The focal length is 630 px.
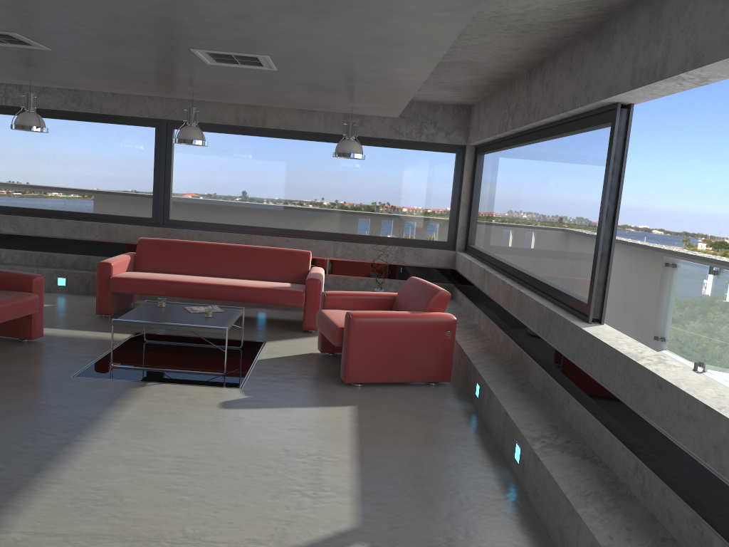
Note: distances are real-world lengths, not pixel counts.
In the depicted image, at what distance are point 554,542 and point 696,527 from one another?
80 centimetres

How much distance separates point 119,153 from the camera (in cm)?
884

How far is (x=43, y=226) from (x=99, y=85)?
276 cm

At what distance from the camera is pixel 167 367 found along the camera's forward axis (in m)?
5.74

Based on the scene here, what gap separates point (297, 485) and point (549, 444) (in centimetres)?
155

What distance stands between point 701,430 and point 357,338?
3173mm

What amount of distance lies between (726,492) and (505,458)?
1919 millimetres

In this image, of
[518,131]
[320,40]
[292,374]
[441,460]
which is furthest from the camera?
[518,131]

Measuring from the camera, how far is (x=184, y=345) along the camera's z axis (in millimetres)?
6538

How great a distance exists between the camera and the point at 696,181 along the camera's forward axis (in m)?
17.8

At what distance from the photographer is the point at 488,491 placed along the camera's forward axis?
3.84 metres

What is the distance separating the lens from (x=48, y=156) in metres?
8.82

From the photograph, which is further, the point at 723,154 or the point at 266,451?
the point at 723,154

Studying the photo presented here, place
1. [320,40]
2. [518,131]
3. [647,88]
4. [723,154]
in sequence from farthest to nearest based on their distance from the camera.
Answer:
1. [723,154]
2. [518,131]
3. [320,40]
4. [647,88]

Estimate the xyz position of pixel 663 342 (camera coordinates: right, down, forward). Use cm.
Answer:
(372, 86, 786)

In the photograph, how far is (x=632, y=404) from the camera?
340 centimetres

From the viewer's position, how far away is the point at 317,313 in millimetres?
6345

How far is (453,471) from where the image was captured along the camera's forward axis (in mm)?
4081

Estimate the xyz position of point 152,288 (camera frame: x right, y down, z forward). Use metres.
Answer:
(-2.44, 0.17, 7.26)

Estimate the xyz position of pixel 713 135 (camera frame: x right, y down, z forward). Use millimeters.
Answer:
(9672, -3816, 17486)

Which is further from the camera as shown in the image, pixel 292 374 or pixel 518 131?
pixel 518 131

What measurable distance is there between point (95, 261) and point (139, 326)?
3.84m
